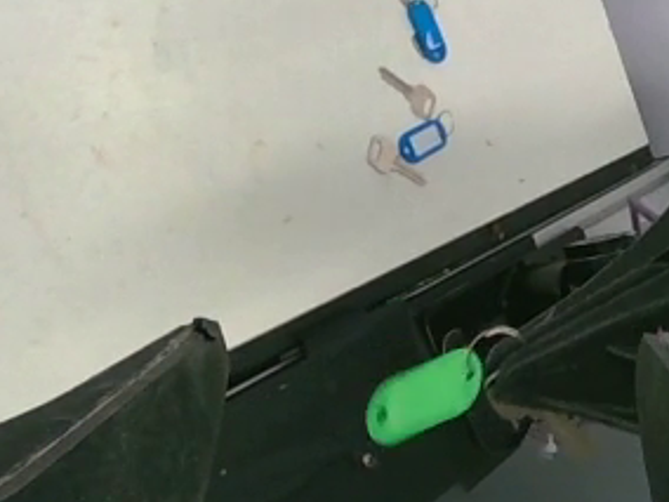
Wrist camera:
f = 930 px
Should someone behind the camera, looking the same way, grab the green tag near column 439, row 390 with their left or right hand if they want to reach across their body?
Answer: left
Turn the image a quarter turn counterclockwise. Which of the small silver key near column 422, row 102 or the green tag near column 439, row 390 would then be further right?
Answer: the green tag
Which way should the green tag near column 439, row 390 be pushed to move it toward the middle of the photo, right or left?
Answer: left
